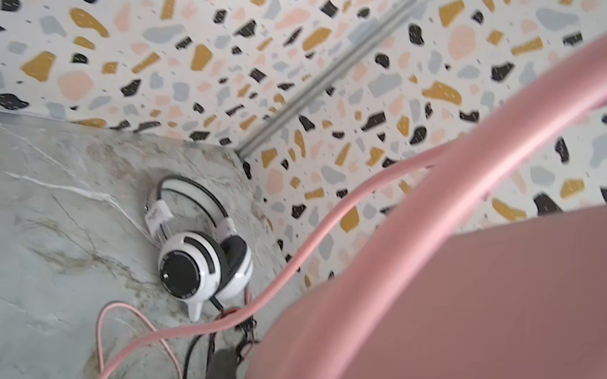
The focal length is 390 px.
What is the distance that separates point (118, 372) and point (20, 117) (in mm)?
364

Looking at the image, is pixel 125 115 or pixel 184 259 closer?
pixel 184 259

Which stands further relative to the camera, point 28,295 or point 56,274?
point 56,274

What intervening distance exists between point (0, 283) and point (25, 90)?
0.262 meters

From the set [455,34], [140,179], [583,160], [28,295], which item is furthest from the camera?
[455,34]

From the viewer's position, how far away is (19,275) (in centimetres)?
42.4

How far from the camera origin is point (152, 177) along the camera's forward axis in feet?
2.228

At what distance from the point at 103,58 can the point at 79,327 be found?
34.5cm

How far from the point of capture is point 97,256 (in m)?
0.517

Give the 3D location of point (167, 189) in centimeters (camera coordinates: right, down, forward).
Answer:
(-25.0, 0.0, 69.5)

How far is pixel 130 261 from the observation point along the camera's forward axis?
0.557 m

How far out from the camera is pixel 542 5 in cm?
76.1

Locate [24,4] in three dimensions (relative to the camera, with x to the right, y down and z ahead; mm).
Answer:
(-328, -202, 411)

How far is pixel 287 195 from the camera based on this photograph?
0.989 m

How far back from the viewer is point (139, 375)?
49.1cm

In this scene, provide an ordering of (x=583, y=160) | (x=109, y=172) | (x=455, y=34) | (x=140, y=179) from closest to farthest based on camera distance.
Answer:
1. (x=109, y=172)
2. (x=140, y=179)
3. (x=583, y=160)
4. (x=455, y=34)

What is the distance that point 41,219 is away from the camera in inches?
18.70

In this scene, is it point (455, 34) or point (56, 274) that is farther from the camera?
point (455, 34)

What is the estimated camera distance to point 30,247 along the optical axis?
17.59 inches

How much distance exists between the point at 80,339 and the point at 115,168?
0.262 meters

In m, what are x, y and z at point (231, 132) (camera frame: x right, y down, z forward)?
(-0.178, -0.129, 0.938)

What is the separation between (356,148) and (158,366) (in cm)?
58.4

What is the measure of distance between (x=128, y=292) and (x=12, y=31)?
34.8 cm
